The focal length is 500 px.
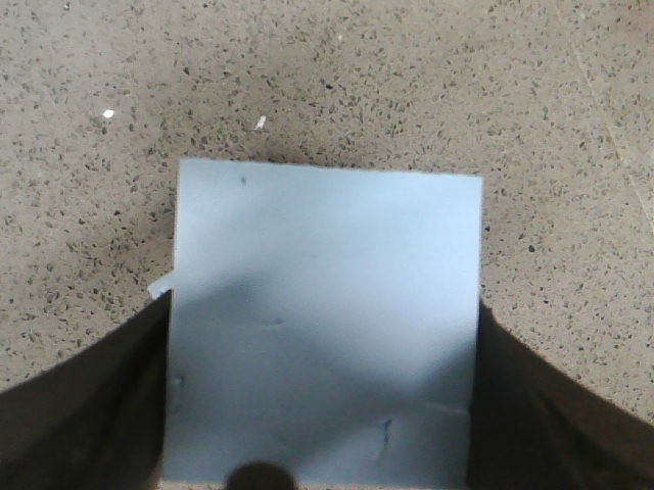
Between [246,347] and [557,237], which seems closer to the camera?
[246,347]

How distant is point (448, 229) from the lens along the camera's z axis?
0.321ft

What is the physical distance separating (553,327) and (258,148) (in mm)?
157

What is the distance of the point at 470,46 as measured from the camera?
0.23m

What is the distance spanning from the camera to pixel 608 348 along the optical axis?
0.774ft

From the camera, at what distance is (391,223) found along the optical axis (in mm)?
97

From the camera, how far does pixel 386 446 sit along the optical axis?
96mm

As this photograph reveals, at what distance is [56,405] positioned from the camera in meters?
0.07

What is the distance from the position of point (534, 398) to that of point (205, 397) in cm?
5.7

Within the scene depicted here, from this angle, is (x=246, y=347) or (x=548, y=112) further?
(x=548, y=112)

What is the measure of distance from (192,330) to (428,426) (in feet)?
0.16

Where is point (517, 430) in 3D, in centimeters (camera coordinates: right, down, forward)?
(3.0, 3.3, 8.1)

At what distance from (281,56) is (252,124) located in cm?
3.3

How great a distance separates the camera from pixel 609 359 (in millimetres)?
236

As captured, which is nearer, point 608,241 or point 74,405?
point 74,405

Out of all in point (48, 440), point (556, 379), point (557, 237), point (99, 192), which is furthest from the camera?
point (557, 237)

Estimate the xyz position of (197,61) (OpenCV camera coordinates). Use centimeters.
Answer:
(-5.5, -6.8, 21.3)

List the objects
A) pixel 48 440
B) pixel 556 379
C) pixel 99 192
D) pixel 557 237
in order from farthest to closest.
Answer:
pixel 557 237
pixel 99 192
pixel 556 379
pixel 48 440

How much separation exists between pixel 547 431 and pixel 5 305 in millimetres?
198

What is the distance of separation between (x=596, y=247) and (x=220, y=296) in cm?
20.6

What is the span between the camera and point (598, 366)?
235mm

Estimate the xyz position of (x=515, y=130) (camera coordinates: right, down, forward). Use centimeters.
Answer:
(8.8, -4.3, 23.5)

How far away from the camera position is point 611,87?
9.63 inches
